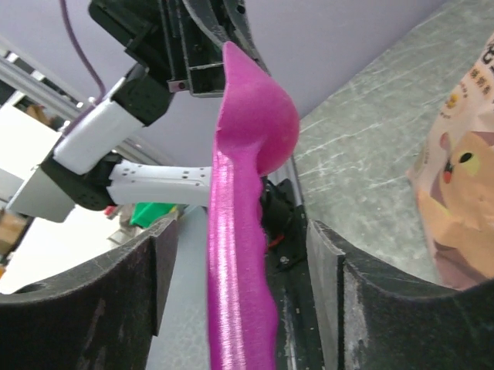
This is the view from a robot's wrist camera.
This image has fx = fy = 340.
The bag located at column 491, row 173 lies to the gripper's right.
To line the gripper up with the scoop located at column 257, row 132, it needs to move 0.7 cm right.
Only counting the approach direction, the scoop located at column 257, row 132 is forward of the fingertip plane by 4.4 cm.
